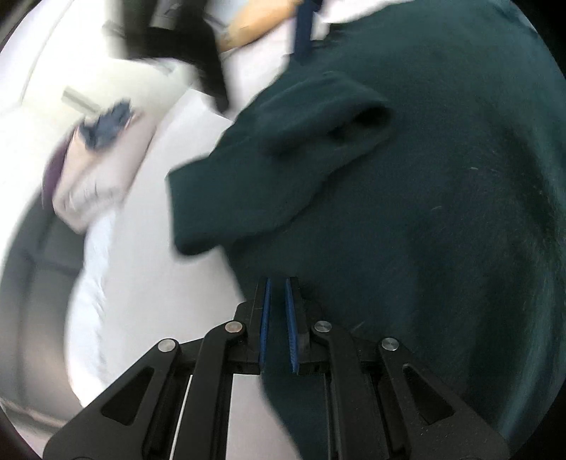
Find the depth of the blue garment at pixel <106, 124>.
A) 159.0 cm
B) 79.7 cm
C) 40.0 cm
D) 20.1 cm
B
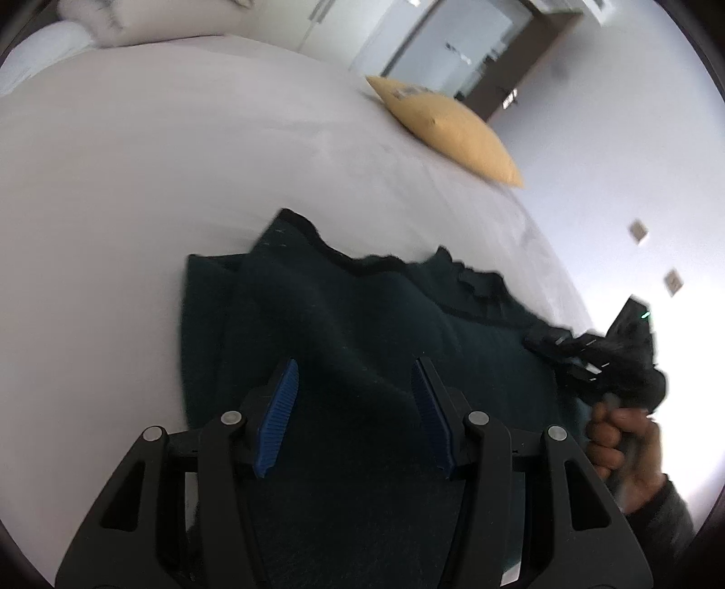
Find the depth of the spot at pixel <521, 94>.
A) 158.1 cm
B) 79.7 cm
A
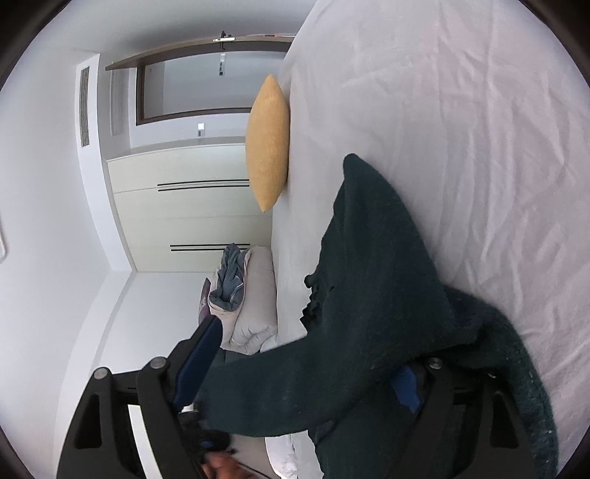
Find the depth of the doorway at pixel <191, 88>.
A) 376.8 cm
B) 583.0 cm
C) 243.6 cm
D) 157.4 cm
C
